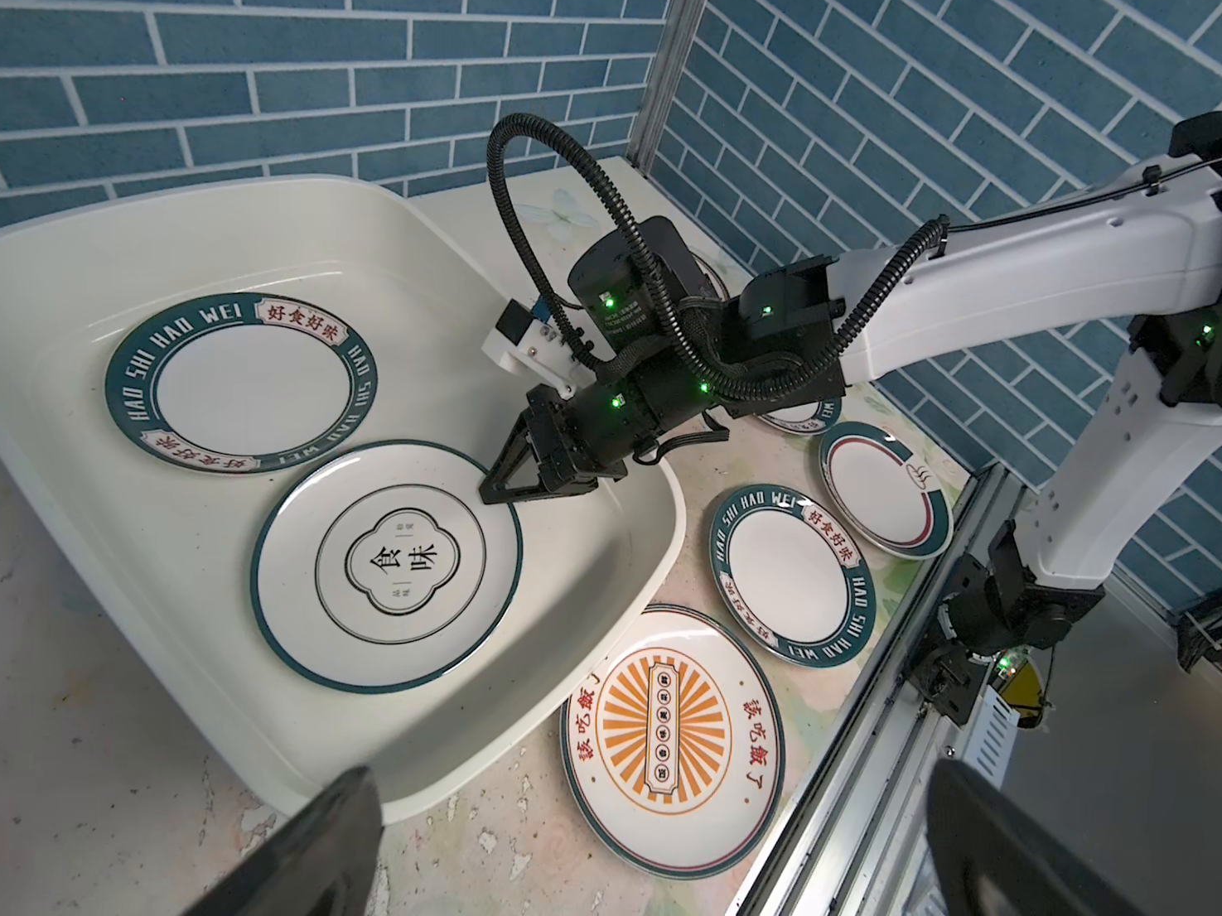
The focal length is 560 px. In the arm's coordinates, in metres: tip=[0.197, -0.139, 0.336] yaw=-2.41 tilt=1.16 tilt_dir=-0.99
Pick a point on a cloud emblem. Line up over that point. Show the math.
Cloud emblem: pixel (403, 558)
Going straight down, the gripper lands at: (465, 893)
Error right in the image: about -0.083 m
Error up in the image: about 0.190 m
Image right, in the arm's axes = (cos(yaw), sin(yaw)) = (cos(-2.41), sin(-2.41)) = (-0.744, -0.668)
Image up, in the arm's axes = (-sin(yaw), cos(yaw)) = (0.668, -0.744)
Move = error right * image right + error up * image up = -0.083 * (-0.744, -0.668) + 0.190 * (0.668, -0.744) = (0.189, -0.086) m
Target = tip + move = (0.197, -0.139) + (0.189, -0.086) = (0.386, -0.225) m
Length of the move = sqrt(0.189^2 + (-0.086)^2) = 0.208 m
Lined up already (within 0.02 m)? 0.208 >= 0.02, so no
